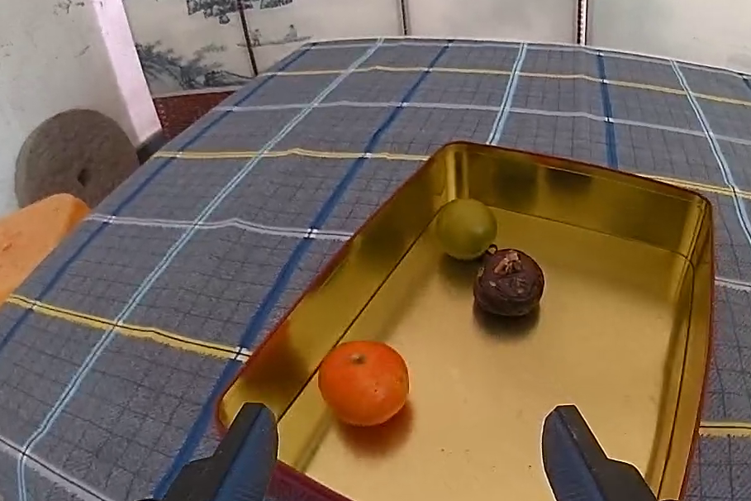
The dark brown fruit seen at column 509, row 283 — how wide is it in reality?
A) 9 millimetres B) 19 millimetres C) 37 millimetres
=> C)
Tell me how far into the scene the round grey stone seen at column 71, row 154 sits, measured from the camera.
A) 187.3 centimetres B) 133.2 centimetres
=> B)
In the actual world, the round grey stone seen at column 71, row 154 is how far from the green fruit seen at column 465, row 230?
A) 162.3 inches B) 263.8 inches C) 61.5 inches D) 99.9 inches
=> C)
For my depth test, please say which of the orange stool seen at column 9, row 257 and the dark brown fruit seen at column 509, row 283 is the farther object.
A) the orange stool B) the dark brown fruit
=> A)
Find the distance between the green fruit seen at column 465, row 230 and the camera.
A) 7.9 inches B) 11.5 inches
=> B)
